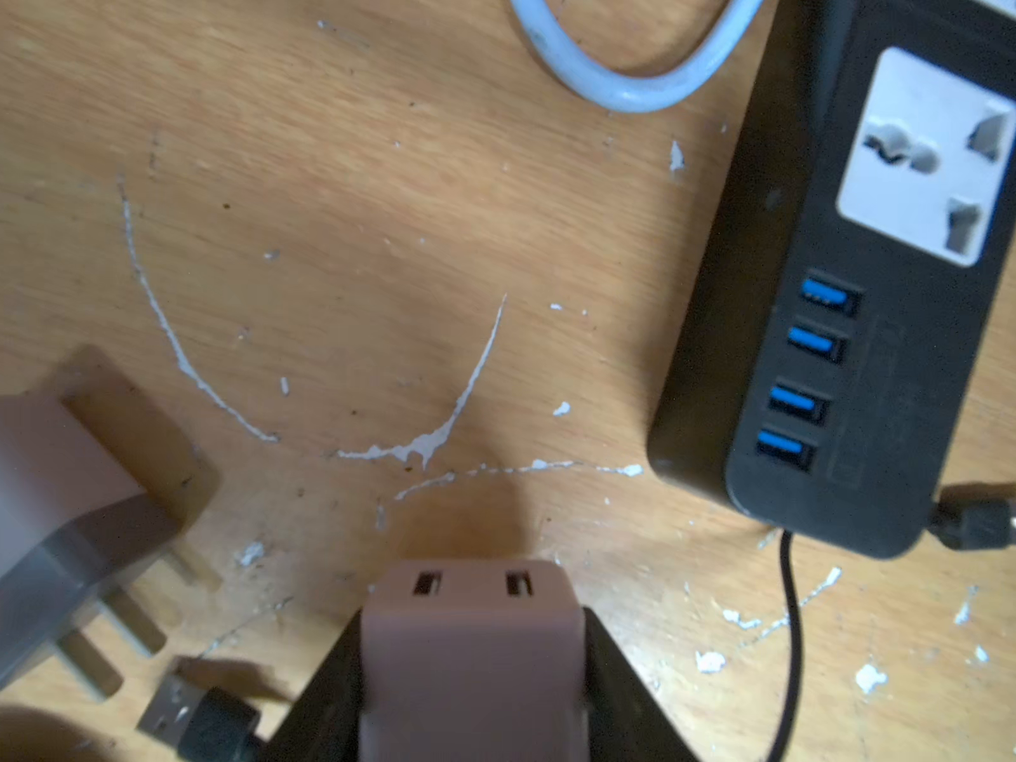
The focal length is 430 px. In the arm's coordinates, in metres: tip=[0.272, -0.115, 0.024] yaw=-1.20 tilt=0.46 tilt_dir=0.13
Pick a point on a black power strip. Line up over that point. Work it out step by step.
Black power strip: pixel (902, 96)
Where the gripper would land: (466, 628)
Gap right in the image ≈ 0.086 m
Gap up in the image ≈ 0.105 m
Image right, in the arm's axes = (cos(yaw), sin(yaw)) = (cos(-1.20), sin(-1.20)) = (0.362, -0.932)
Image up, in the arm's axes = (-sin(yaw), cos(yaw)) = (0.932, 0.362)
Move = gap right × image right + gap up × image up = 0.086 × (0.362, -0.932) + 0.105 × (0.932, 0.362) = (0.129, -0.042) m
New position = tip + move = (0.272, -0.115) + (0.129, -0.042) = (0.401, -0.157) m
Length of the move = √(0.129² + (-0.042)²) = 0.136 m
Already lined up (within 0.02 m)? 0.136 ≥ 0.02, so no
